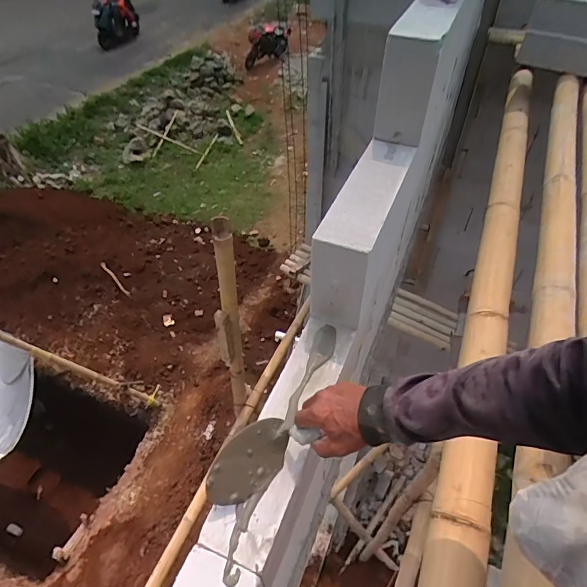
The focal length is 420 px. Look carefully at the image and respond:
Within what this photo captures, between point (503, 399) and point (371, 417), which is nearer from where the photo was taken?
point (503, 399)

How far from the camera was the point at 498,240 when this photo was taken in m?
1.066

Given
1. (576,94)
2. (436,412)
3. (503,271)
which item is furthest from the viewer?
(576,94)

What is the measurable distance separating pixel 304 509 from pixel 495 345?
2.093ft

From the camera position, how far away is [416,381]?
0.504m

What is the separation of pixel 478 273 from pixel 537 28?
92.7 centimetres

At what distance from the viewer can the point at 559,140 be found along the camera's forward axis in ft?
3.595

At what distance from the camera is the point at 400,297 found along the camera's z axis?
282.3 cm

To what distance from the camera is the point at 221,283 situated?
1.838 m

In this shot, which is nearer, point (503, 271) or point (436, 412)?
point (436, 412)

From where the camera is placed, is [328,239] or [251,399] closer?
[328,239]

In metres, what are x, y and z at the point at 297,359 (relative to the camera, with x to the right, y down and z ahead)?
(0.008, 0.121, 0.768)

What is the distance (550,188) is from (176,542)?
220.5 cm

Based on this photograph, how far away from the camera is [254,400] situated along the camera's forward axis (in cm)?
250.6

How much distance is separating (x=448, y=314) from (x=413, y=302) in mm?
239

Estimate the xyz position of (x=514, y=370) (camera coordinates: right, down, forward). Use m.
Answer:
(0.214, 0.074, 0.407)

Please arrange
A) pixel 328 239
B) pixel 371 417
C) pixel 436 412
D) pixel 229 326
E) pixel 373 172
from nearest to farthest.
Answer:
1. pixel 436 412
2. pixel 371 417
3. pixel 328 239
4. pixel 373 172
5. pixel 229 326

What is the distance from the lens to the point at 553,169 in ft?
3.460

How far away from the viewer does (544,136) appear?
6.721 feet

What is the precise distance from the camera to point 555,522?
0.748 feet

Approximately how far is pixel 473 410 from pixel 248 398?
2.169m

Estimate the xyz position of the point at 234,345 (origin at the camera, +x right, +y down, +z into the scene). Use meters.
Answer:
(-0.291, 0.259, 2.079)

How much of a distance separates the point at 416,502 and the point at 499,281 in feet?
5.060
